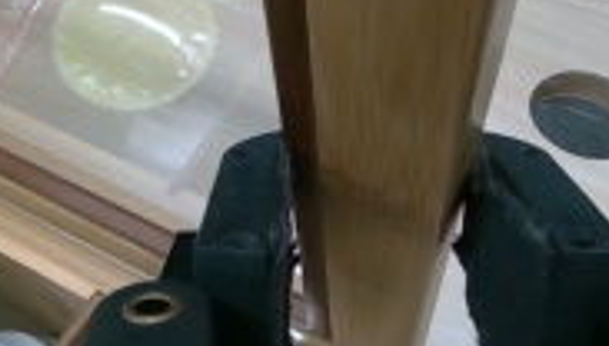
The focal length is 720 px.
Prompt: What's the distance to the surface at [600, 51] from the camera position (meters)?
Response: about 0.337 m

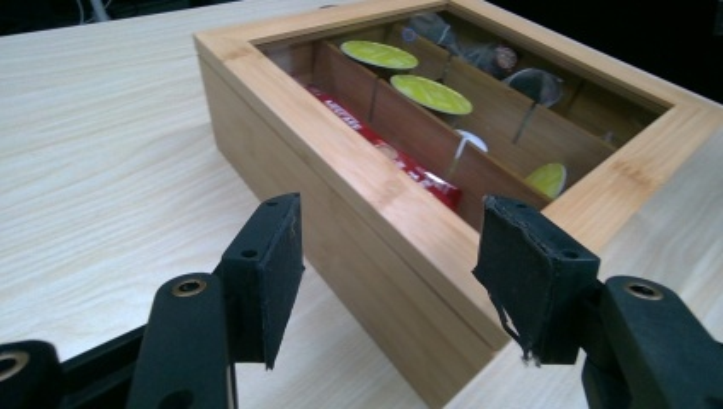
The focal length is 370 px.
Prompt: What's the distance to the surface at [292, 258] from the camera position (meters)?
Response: about 0.092 m

